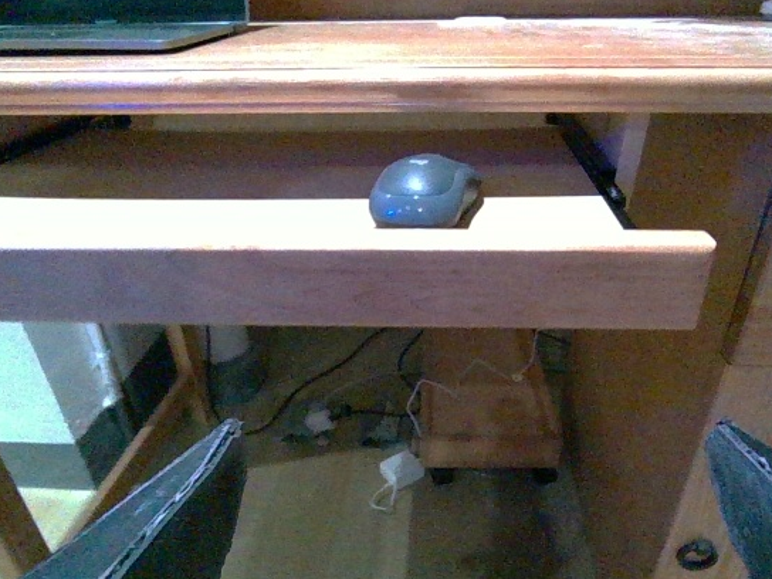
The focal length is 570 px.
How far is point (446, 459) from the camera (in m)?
1.129
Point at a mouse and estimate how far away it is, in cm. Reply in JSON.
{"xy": [423, 189], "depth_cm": 30.6}
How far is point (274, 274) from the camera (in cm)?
27.0
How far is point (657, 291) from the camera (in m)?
0.271
